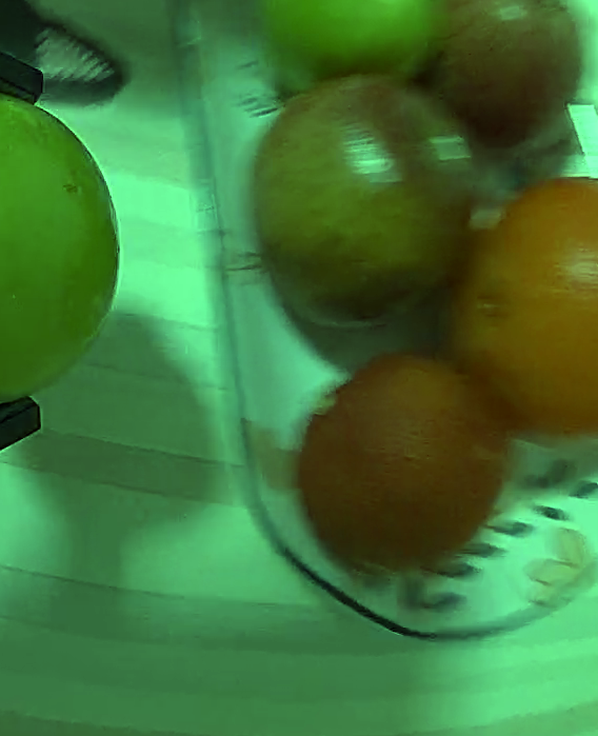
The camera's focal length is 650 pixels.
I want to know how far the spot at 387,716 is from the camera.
0.183 m
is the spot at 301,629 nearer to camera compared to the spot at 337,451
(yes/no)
no
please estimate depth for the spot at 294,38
0.157 m
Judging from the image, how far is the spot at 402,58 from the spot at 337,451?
0.101 m
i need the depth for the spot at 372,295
0.150 m
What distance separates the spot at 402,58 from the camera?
0.157 m
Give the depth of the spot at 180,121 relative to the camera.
0.192 m
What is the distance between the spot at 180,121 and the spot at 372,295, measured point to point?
0.091 m
